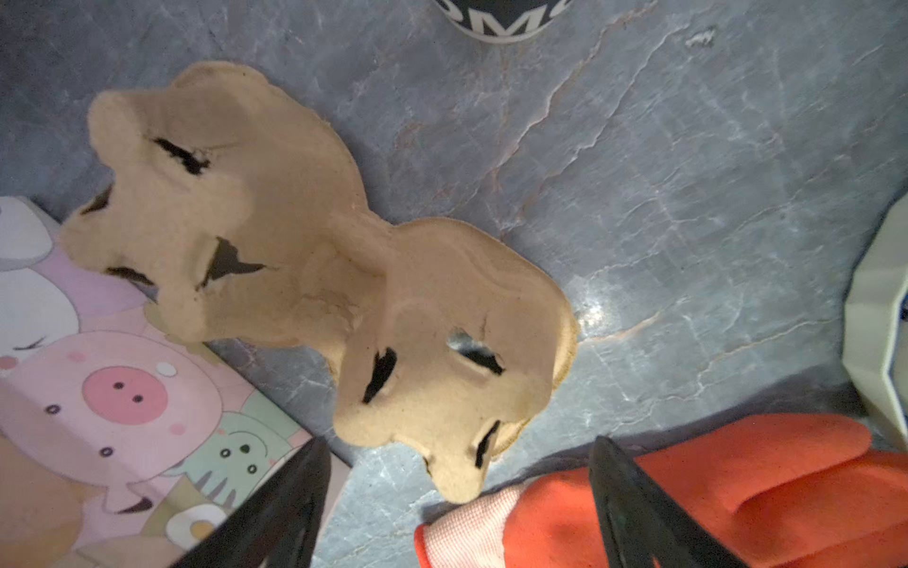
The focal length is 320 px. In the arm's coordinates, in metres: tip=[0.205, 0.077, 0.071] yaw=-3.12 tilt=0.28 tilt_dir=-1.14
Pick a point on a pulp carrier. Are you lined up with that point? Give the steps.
Pulp carrier: pixel (343, 275)
Spot straight below the gripper: (460, 419)
Error right in the picture ~ -0.055 m
Error up in the picture ~ 0.039 m
Picture right, in the arm's axes = (cos(yaw), sin(yaw)) = (cos(-3.12), sin(-3.12)) = (-1.000, -0.022)
Picture up, in the arm's axes = (-sin(yaw), cos(yaw)) = (0.022, -1.000)
Move = error right * picture right + error up * picture up = -0.055 * (-1.000, -0.022) + 0.039 * (0.022, -1.000) = (0.056, -0.038) m
Target = tip + move = (0.205, 0.077) + (0.056, -0.038) = (0.261, 0.039) m
Distance to move = sqrt(0.056**2 + (-0.038)**2) = 0.068 m
Lined up (within 0.02 m)? 0.068 >= 0.02, so no
